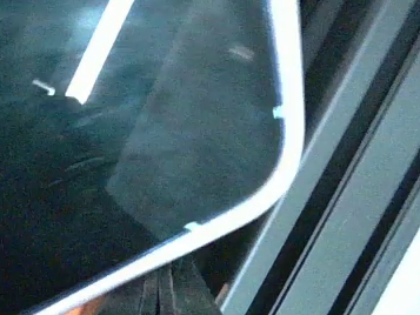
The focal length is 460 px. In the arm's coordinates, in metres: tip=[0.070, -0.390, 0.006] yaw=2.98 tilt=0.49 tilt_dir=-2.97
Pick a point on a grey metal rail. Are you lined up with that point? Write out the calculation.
Grey metal rail: pixel (413, 99)
Going straight down, the gripper lands at: (156, 280)
Error right in the image ~ 0.071 m
Error up in the image ~ 0.031 m
Image right, in the arm's axes = (cos(yaw), sin(yaw)) = (cos(2.98), sin(2.98)) = (-0.987, 0.161)
Image up, in the arm's axes = (-sin(yaw), cos(yaw)) = (-0.161, -0.987)
Move = error right * image right + error up * image up = 0.071 * (-0.987, 0.161) + 0.031 * (-0.161, -0.987) = (-0.075, -0.019) m
New position = tip + move = (0.070, -0.390) + (-0.075, -0.019) = (-0.005, -0.409) m
Length of the move = sqrt((-0.075)**2 + (-0.019)**2) = 0.077 m
Lined up (within 0.02 m)? 0.077 >= 0.02, so no
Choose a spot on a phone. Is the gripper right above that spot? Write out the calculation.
Phone: pixel (13, 122)
Going straight down, the gripper lands at: (156, 280)
Error right in the image ~ -0.023 m
Error up in the image ~ 0.033 m
Image right, in the arm's axes = (cos(yaw), sin(yaw)) = (cos(2.98), sin(2.98)) = (-0.987, 0.161)
Image up, in the arm's axes = (-sin(yaw), cos(yaw)) = (-0.161, -0.987)
Move = error right * image right + error up * image up = -0.023 * (-0.987, 0.161) + 0.033 * (-0.161, -0.987) = (0.017, -0.036) m
New position = tip + move = (0.070, -0.390) + (0.017, -0.036) = (0.087, -0.426) m
Length of the move = sqrt(0.017**2 + (-0.036)**2) = 0.040 m
Lined up (within 0.02 m)? 0.040 >= 0.02, so no
